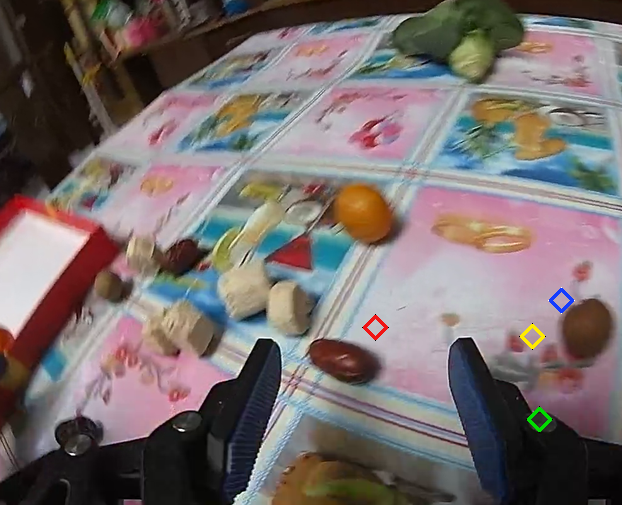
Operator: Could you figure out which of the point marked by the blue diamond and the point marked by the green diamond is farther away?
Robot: The point marked by the blue diamond.
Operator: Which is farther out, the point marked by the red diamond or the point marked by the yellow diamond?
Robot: The point marked by the red diamond.
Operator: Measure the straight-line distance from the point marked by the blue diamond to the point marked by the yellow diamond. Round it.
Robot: Around 1 inch.
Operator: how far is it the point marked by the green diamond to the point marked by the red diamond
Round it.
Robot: Around 4 inches.
